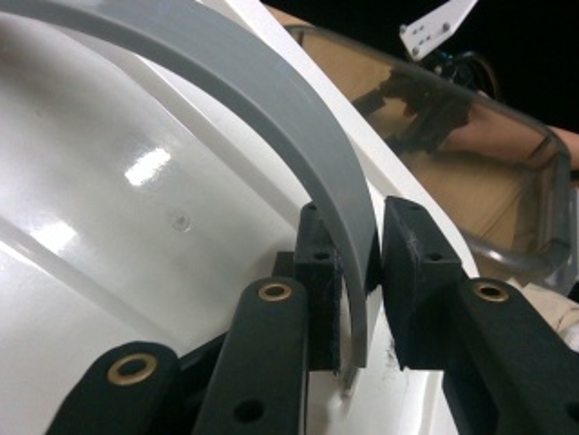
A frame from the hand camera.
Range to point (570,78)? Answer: around 81.3 cm
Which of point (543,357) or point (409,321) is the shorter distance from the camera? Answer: point (543,357)
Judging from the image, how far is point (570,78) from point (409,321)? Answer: around 100.4 cm
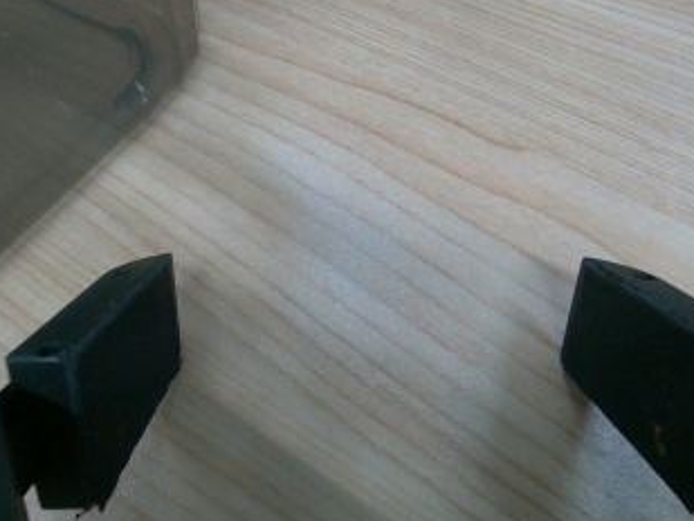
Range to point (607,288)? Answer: around 8.0 cm
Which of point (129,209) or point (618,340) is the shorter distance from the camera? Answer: point (618,340)
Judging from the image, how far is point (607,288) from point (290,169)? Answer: around 7.6 cm
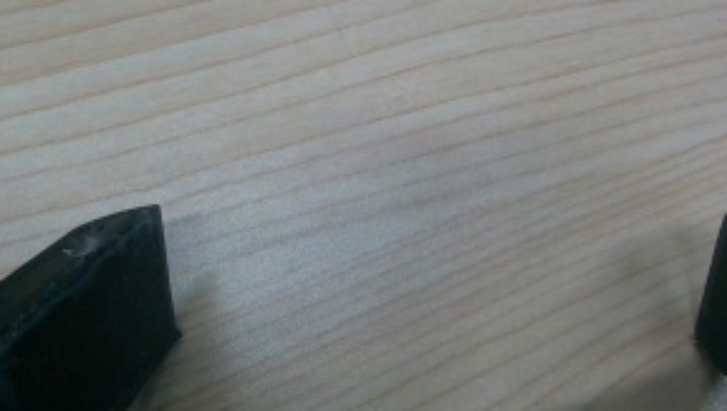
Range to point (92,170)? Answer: around 11.2 cm
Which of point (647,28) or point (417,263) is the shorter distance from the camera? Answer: point (417,263)
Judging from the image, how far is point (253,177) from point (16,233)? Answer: around 4.6 cm
